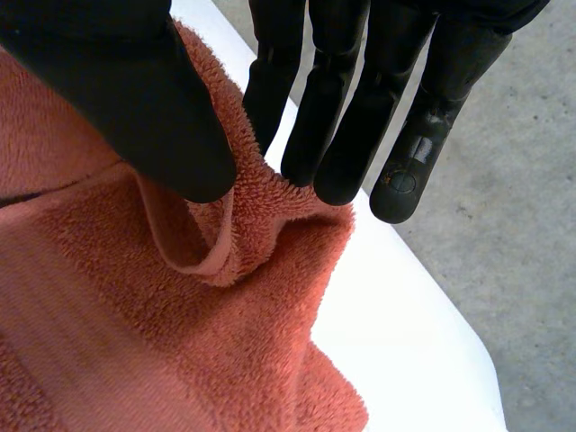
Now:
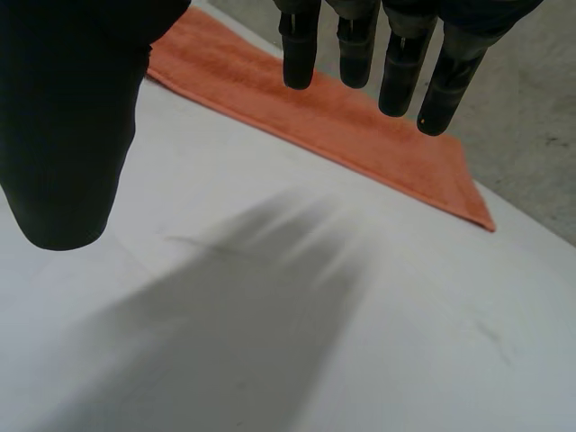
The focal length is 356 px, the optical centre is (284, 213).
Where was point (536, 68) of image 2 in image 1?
[466, 143]
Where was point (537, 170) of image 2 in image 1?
[443, 231]
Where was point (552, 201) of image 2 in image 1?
[447, 261]
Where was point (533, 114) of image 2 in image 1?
[453, 182]
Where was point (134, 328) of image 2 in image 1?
out of view
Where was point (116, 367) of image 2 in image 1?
out of view
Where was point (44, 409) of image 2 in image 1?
out of view
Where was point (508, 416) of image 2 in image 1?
out of view
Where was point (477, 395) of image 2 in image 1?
out of view
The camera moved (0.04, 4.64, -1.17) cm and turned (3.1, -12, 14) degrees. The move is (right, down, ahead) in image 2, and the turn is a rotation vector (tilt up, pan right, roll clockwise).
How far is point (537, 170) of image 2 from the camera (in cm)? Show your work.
Match in image 1: (443, 231)
Lens distortion: small
Corrected for the turn = (443, 231) rotated by (-3.1, 12, -14) degrees = (545, 200)
Disparity in y = 200 - 170 = 30 px
Pixels from centre = 200 - 213 = -13 px
Depth = (focal length × move down - pixels from centre × move ahead) / disparity = (356 × 4.64 - (-13) × (-1.17)) / 30 = (1651.84 - 15.21) / 30 = 1636.63 / 30 = 54.6 cm
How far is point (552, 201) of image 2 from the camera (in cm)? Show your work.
Match in image 1: (447, 261)
Lens distortion: small
Corrected for the turn = (447, 261) rotated by (-3.1, 12, -14) degrees = (560, 232)
Disparity in y = 232 - 201 = 31 px
Pixels from centre = 232 - 213 = 19 px
Depth = (focal length × move down - pixels from centre × move ahead) / disparity = (356 × 4.64 - 19 × (-1.17)) / 31 = (1651.84 - (-22.23)) / 31 = 1674.07 / 31 = 54.0 cm
